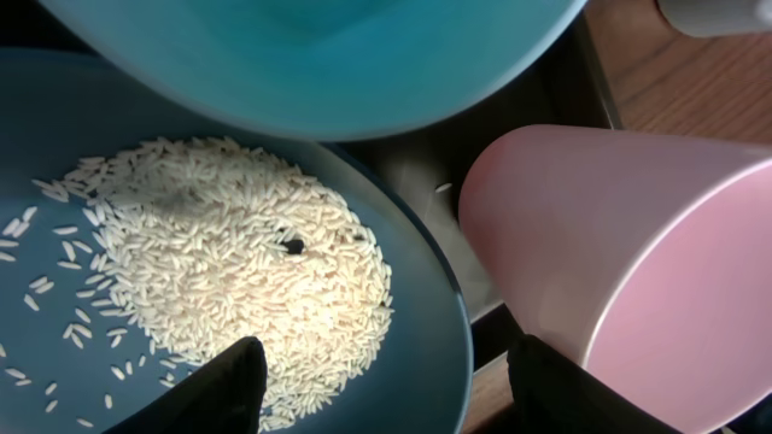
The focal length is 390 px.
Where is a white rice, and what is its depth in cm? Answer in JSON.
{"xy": [202, 204], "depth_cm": 12.7}
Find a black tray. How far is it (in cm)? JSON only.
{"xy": [419, 160], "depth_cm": 14.2}
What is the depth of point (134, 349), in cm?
14.6
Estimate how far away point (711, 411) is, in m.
0.108
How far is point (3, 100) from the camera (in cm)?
9.0
